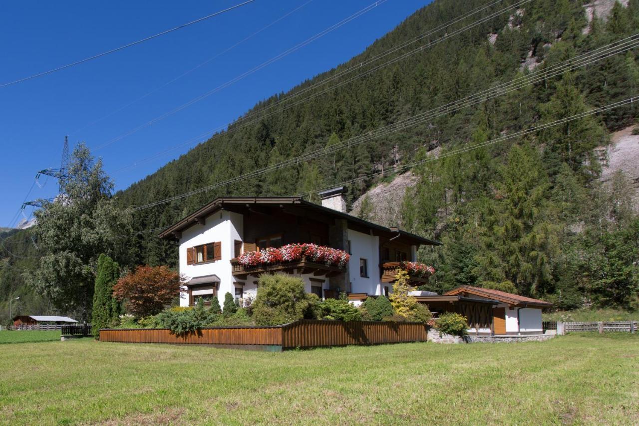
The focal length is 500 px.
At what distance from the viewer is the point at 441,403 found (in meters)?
7.94

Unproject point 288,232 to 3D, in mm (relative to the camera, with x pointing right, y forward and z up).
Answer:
(-1687, 27281, -1097)

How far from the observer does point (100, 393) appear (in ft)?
29.8

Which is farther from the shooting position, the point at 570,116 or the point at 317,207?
the point at 570,116

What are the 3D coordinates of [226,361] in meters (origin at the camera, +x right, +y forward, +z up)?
(-2.61, 13.97, -4.17)

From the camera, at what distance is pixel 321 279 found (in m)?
27.7

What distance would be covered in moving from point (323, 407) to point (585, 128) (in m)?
71.5

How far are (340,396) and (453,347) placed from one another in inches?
574

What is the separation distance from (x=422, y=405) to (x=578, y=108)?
237ft

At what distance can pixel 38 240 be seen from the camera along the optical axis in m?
41.2

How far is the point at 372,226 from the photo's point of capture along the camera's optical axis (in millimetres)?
30250

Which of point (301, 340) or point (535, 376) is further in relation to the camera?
point (301, 340)

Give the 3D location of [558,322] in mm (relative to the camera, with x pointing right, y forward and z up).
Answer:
(18716, 38906, -8605)

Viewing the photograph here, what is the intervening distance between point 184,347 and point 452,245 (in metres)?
41.9

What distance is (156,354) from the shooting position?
1630 centimetres

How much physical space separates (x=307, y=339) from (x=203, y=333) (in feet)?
14.6

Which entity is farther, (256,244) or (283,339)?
(256,244)

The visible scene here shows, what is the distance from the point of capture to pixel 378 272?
105ft

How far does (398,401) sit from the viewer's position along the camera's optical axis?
8109 mm

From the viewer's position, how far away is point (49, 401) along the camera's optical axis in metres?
8.45

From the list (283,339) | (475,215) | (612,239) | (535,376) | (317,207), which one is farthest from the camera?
(475,215)

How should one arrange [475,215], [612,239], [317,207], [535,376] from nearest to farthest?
[535,376]
[317,207]
[612,239]
[475,215]

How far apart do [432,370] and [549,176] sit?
63830 millimetres
